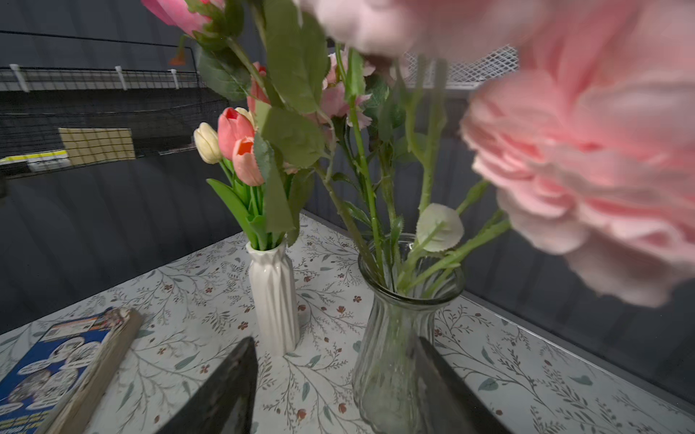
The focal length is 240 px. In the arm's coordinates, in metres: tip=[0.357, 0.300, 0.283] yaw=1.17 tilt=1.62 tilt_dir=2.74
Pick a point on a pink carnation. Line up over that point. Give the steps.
Pink carnation: pixel (580, 130)
Where the gripper would land: (338, 351)
Gap right in the picture: about 0.050 m
Gap up in the picture: about -0.015 m (measured parallel to the ground, though from here the point appears above the landing spot)
Picture right, in the arm's axes = (cos(yaw), sin(yaw)) = (cos(1.17), sin(1.17)) = (0.390, 0.921)
Picture up, in the arm's axes = (-sin(yaw), cos(yaw)) = (-0.921, 0.390)
Move = gap right * picture right + gap up * picture up = 0.050 * (0.390, 0.921) + (-0.015) * (-0.921, 0.390) = (0.033, 0.040) m
New position = tip + move = (0.357, 0.300) + (0.033, 0.040) = (0.390, 0.340) m
Length of the move = sqrt(0.033^2 + 0.040^2) = 0.052 m
Lined up before the move (within 0.02 m)? 0.052 >= 0.02, so no
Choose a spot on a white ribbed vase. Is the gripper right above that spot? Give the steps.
White ribbed vase: pixel (271, 276)
Where the gripper would land: (338, 351)
Gap right in the picture: about -0.085 m
Gap up in the picture: about 0.189 m
Picture right, in the arm's axes = (cos(yaw), sin(yaw)) = (cos(1.17), sin(1.17)) = (0.390, 0.921)
Picture up, in the arm's axes = (-sin(yaw), cos(yaw)) = (-0.921, 0.390)
Move = gap right * picture right + gap up * picture up = -0.085 * (0.390, 0.921) + 0.189 * (-0.921, 0.390) = (-0.207, -0.005) m
New position = tip + move = (0.357, 0.300) + (-0.207, -0.005) = (0.150, 0.295) m
Length of the move = sqrt((-0.207)^2 + (-0.005)^2) = 0.207 m
Lined up (within 0.02 m)? 0.207 >= 0.02, so no
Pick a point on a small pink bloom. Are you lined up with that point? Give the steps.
Small pink bloom: pixel (235, 127)
Where the gripper would land: (338, 351)
Gap right in the picture: about -0.091 m
Gap up in the picture: about 0.155 m
Picture right, in the arm's axes = (cos(yaw), sin(yaw)) = (cos(1.17), sin(1.17)) = (0.390, 0.921)
Picture up, in the arm's axes = (-sin(yaw), cos(yaw)) = (-0.921, 0.390)
Move = gap right * picture right + gap up * picture up = -0.091 * (0.390, 0.921) + 0.155 * (-0.921, 0.390) = (-0.178, -0.023) m
New position = tip + move = (0.357, 0.300) + (-0.178, -0.023) = (0.179, 0.277) m
Length of the move = sqrt((-0.178)^2 + (-0.023)^2) = 0.179 m
Lined up (within 0.02 m)? 0.179 >= 0.02, so no
